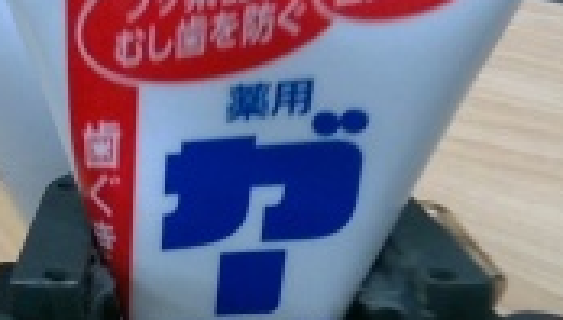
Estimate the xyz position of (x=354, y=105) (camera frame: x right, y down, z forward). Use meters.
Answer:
(0.006, -0.005, 0.065)

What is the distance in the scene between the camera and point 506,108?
1.021 ft

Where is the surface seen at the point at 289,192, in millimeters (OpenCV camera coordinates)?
(1, 3, 70)

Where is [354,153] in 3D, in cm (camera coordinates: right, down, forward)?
(0.6, -0.1, 6.9)

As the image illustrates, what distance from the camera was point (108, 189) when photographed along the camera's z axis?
0.225 feet

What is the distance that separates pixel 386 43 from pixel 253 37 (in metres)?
0.011

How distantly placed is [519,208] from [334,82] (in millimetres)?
221

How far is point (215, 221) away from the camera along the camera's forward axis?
0.235 feet

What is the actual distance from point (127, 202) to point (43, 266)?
0.50 inches

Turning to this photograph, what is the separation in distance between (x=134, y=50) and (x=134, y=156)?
0.038 ft

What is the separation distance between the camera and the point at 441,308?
7.8cm

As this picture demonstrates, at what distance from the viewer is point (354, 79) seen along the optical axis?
6.3 cm

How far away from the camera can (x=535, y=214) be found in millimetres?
266

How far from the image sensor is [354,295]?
3.35 inches

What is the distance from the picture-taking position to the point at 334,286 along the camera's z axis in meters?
0.080

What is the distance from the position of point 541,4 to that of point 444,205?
0.156 m

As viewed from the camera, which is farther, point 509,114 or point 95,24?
point 509,114

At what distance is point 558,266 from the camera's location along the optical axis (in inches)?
9.82

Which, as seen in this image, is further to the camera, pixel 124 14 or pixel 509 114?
pixel 509 114
